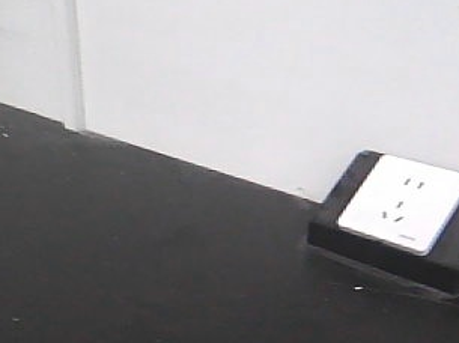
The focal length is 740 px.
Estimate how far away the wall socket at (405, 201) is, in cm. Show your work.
True size ≈ 8.5 cm
Edges: (360, 186), (450, 216)
Size in pixels = √((450 − 360)² + (216 − 186)²) = 95 px
Distance = focal length × true size / size in pixels = 740 × 8.5 / 95 = 66.2 cm
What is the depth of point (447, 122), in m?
0.643
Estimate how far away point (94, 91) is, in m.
0.949
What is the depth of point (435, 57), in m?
0.628
